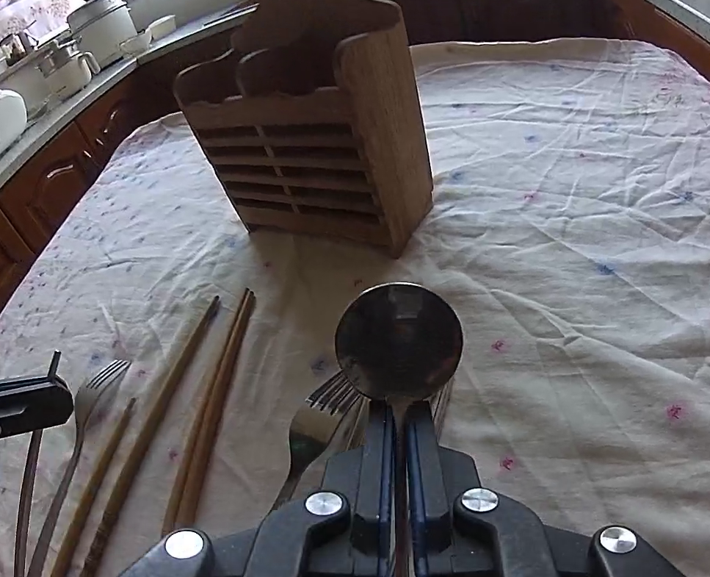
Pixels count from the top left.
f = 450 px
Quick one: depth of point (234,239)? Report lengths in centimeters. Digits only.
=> 36
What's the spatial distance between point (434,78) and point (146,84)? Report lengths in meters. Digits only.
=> 1.32
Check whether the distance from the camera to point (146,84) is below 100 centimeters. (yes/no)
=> no
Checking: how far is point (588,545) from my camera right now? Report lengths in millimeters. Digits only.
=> 65
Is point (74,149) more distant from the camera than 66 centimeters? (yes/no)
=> yes
